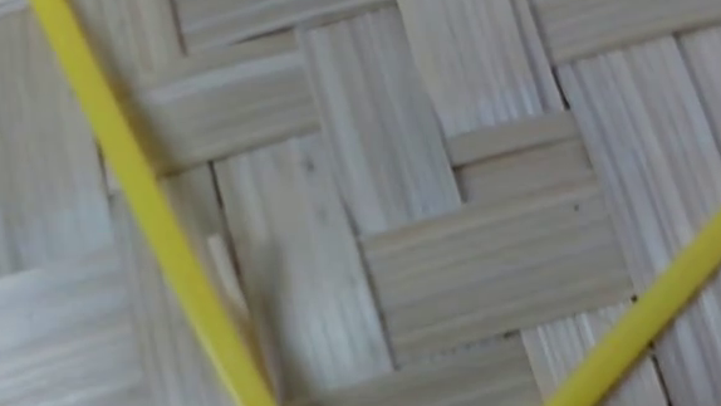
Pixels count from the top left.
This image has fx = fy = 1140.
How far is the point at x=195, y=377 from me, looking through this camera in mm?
128
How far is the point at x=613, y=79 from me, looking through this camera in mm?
136
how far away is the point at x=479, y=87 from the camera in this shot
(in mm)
136
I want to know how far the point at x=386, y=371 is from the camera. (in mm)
126
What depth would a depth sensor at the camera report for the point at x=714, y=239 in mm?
131
